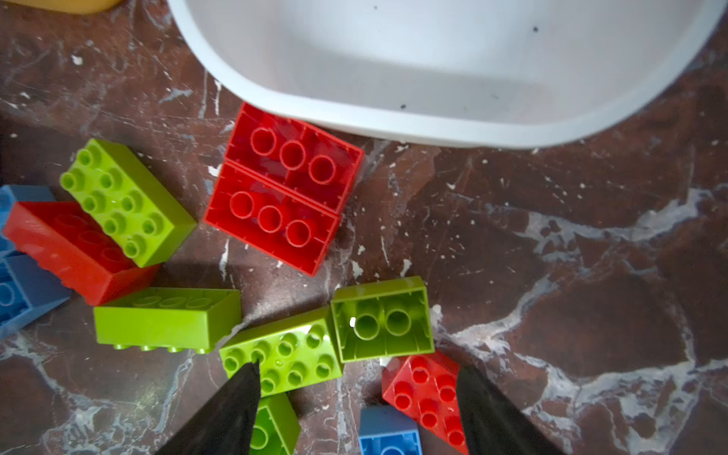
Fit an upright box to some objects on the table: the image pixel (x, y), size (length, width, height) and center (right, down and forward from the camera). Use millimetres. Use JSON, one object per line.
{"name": "green toy brick", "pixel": [175, 319], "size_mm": [66, 23, 31], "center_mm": [-107, 47, 143]}
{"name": "green toy brick", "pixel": [390, 318], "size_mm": [48, 35, 23], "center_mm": [10, 44, 141]}
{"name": "green toy brick", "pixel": [130, 205], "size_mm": [67, 35, 23], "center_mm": [-131, -13, 143]}

